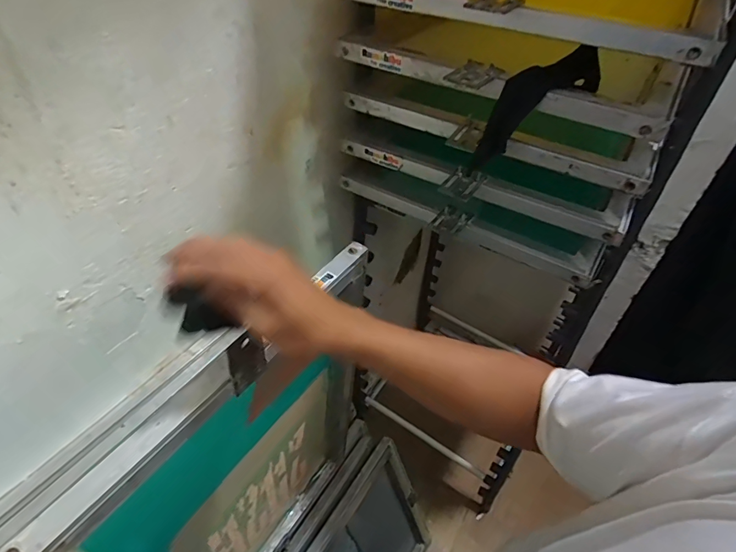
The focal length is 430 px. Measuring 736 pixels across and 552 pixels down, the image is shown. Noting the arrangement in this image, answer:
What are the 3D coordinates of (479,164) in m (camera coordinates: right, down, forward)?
(0.169, -0.169, 0.650)

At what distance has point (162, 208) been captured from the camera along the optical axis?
56.1 centimetres

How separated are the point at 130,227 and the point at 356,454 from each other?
2.445 ft

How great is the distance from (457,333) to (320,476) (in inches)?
40.36

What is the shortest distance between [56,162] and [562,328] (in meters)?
0.89

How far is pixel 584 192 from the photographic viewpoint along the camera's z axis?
0.60 m

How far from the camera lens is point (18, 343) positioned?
47.1 centimetres

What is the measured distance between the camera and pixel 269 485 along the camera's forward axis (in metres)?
0.74

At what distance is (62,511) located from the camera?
33.2 centimetres

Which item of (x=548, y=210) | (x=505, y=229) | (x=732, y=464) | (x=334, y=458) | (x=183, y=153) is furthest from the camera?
(x=334, y=458)

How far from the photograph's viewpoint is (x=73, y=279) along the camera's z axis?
0.49 metres

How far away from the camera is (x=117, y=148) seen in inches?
18.85

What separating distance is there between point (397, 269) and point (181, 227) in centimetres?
94.4

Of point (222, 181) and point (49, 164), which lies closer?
point (49, 164)

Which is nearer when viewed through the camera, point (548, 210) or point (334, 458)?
point (548, 210)

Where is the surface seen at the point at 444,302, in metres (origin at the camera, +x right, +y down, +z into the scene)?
(0.309, 0.107, 1.729)

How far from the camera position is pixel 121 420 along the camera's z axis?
2.007 feet

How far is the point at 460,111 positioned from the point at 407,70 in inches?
3.79

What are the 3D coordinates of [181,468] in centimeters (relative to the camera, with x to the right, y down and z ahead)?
(-26.0, 26.8, 59.8)

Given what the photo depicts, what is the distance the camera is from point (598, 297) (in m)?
0.80

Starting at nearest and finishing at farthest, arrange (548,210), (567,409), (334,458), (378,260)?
(567,409), (548,210), (334,458), (378,260)

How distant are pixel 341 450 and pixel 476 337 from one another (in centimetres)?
93.8

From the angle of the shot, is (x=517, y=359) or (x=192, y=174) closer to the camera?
(x=517, y=359)
